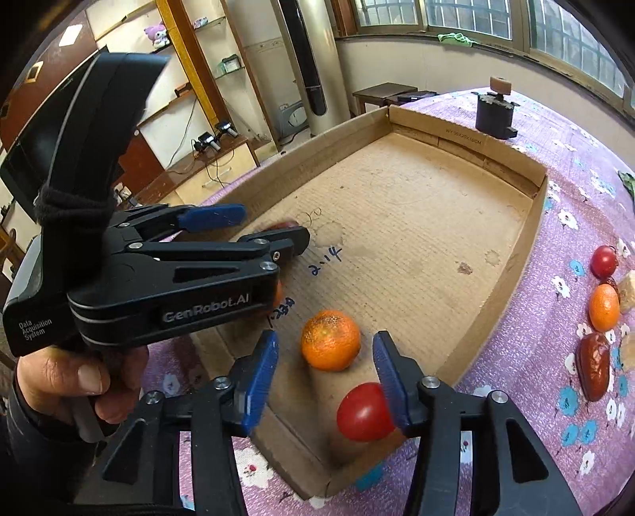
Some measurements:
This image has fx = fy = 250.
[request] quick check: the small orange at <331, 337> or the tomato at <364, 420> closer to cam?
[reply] tomato
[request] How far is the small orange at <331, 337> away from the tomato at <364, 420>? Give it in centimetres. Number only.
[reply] 4
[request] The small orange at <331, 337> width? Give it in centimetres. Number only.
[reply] 3
